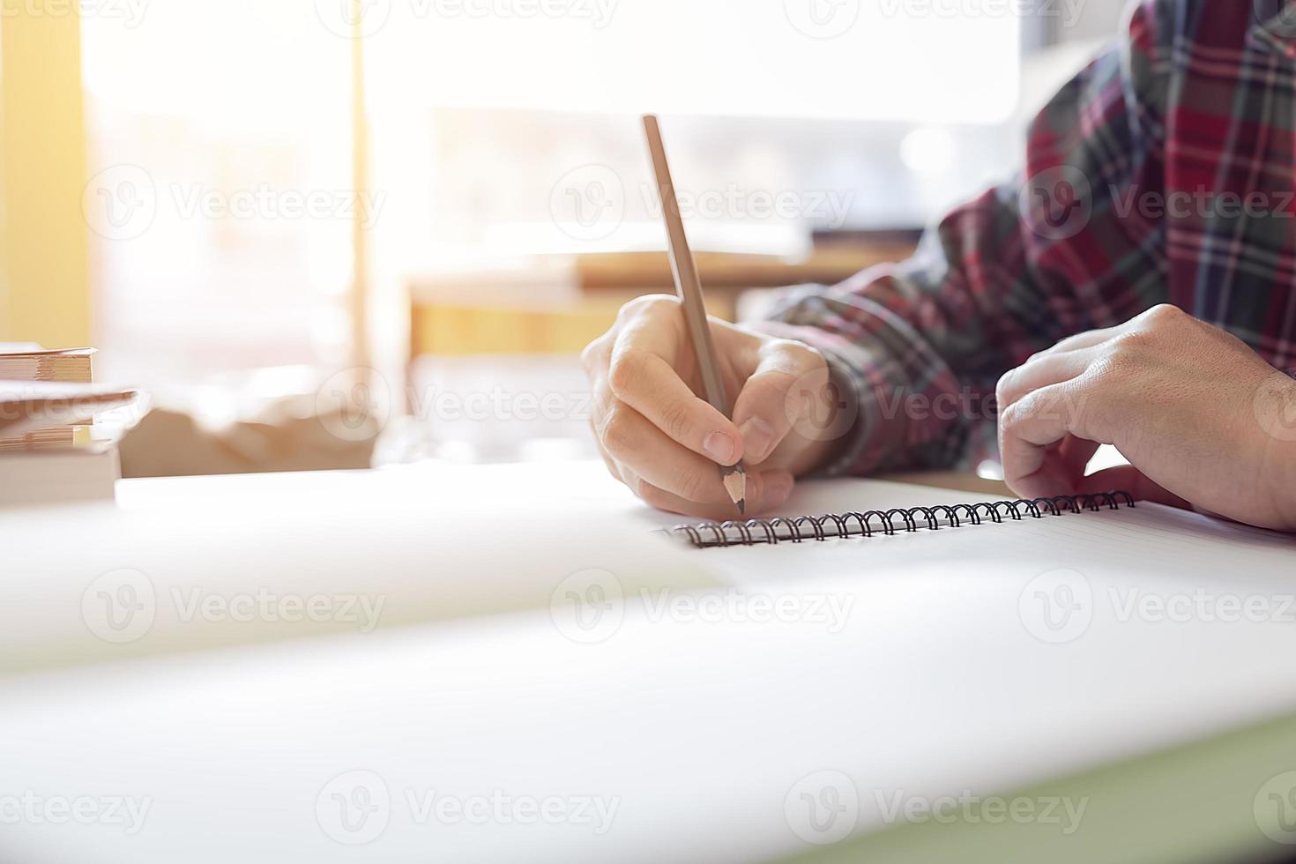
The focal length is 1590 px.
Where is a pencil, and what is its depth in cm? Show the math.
Position in the image: (691, 305)
Edges: (648, 115), (741, 510)
Size in pixels = √((741 - 648)² + (510 - 115)²) = 406 px
Physical size ≈ 17.9 cm
Depth = focal length · physical size / size in pixels = 1590 · 17.9 / 406 = 70.1 cm
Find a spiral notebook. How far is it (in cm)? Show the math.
Position in the image: (892, 518)
Edges: (678, 538), (1133, 499)
Size in pixels = √((1133 - 678)² + (538 - 499)²) = 457 px
Physical size ≈ 17.1 cm
Depth = focal length · physical size / size in pixels = 1590 · 17.1 / 457 = 59.5 cm
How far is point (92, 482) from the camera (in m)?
0.627
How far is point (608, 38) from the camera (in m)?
0.813
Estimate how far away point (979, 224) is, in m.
0.946
